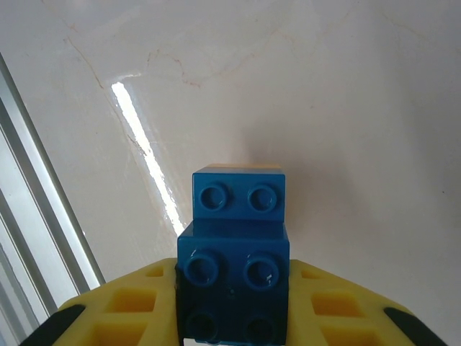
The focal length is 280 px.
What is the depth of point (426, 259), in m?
0.163
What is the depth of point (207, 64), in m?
0.164
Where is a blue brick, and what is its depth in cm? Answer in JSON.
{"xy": [233, 194], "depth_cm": 9.2}
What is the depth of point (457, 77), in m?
0.149
